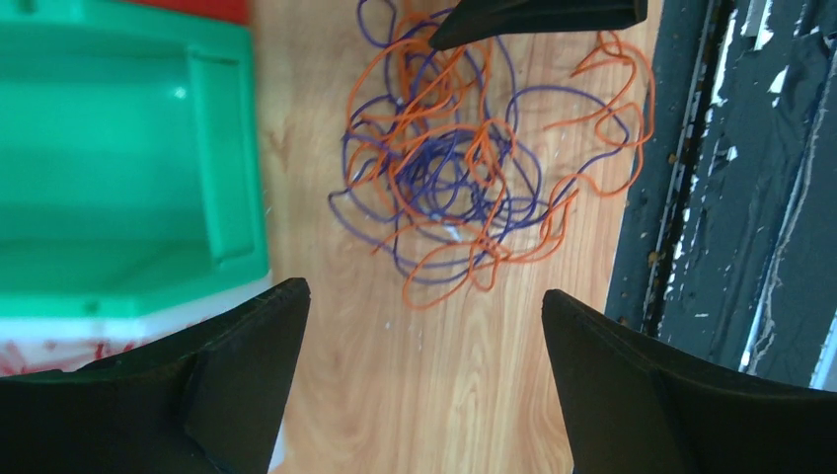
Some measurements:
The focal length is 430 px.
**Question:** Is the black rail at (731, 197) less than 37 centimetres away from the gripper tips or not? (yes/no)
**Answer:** Yes

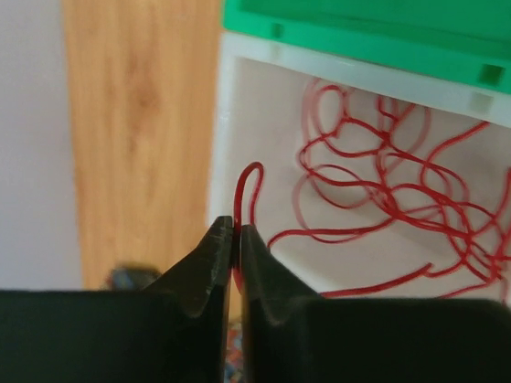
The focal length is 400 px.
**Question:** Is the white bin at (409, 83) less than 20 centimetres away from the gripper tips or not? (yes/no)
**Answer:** Yes

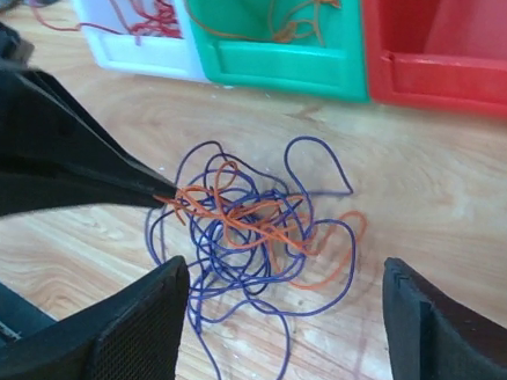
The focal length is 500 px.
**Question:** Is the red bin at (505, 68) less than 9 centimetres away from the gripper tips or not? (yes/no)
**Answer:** No

